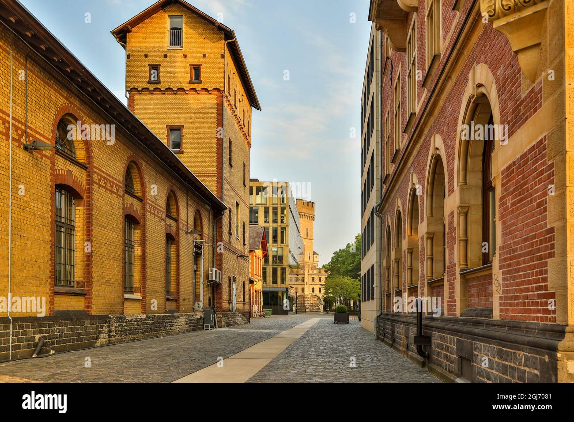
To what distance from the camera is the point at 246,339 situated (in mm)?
19766

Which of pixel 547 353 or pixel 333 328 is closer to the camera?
pixel 547 353

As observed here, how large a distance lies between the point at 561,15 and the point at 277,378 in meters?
6.73

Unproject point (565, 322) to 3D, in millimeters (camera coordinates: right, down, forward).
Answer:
(2302, 922, 4605)

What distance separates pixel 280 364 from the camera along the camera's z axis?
452 inches

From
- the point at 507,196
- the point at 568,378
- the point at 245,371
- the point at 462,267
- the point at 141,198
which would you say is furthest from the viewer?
the point at 141,198

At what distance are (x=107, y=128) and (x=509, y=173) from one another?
13.0 metres

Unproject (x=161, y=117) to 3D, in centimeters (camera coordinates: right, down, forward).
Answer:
(-739, -550, 3278)

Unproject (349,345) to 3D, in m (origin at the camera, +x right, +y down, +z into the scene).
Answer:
(1.97, 4.21, 17.44)

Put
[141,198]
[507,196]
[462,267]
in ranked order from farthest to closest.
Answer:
[141,198] → [462,267] → [507,196]

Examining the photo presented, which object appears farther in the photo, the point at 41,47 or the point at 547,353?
the point at 41,47

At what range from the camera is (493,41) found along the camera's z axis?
22.4 feet

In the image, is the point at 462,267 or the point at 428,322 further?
the point at 428,322

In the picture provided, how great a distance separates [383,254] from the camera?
2223cm

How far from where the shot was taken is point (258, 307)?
61.3 m

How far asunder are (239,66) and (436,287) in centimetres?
2926

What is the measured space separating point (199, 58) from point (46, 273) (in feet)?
75.4

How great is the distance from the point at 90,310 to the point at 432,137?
974 cm

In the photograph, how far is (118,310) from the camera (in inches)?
667

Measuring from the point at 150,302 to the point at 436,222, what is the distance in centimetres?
1228

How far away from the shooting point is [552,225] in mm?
4895

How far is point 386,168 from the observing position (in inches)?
865

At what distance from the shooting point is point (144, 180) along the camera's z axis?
65.4 ft
